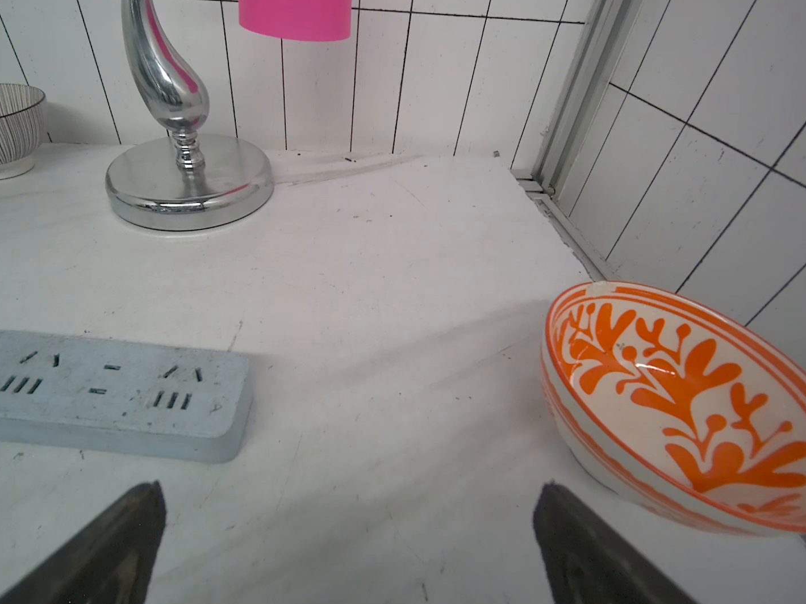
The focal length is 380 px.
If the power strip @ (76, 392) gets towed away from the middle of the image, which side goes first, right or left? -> Left
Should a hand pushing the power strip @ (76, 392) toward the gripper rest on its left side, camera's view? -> Yes
